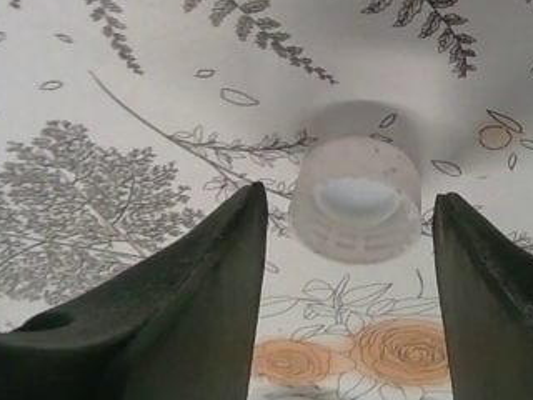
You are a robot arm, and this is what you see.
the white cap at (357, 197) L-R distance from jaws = 0.2cm to the right
